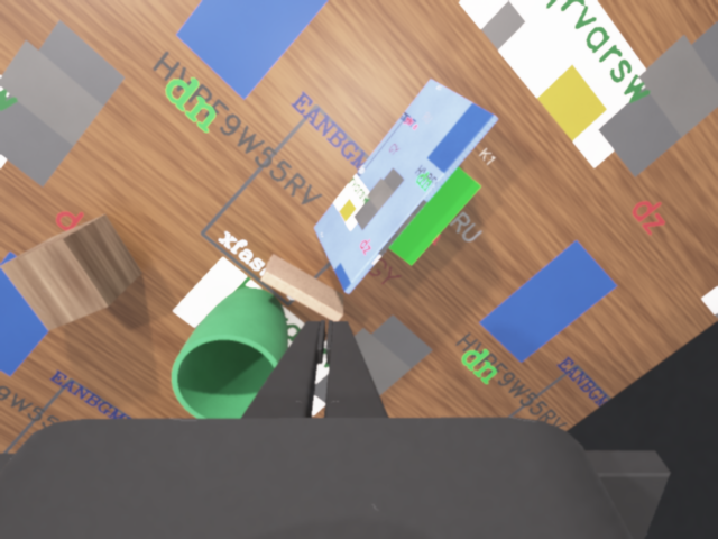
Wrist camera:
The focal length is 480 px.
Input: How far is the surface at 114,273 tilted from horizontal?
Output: Approx. 90 deg.
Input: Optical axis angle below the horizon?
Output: Approx. 68 deg.
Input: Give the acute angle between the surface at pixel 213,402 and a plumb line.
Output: Approx. 1 deg.
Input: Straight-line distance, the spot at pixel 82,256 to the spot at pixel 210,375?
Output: Approx. 4.0 inches.
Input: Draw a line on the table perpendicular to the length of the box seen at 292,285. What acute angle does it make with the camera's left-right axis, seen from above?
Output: Approx. 52 deg.
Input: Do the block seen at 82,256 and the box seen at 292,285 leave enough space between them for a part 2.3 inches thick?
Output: Yes.
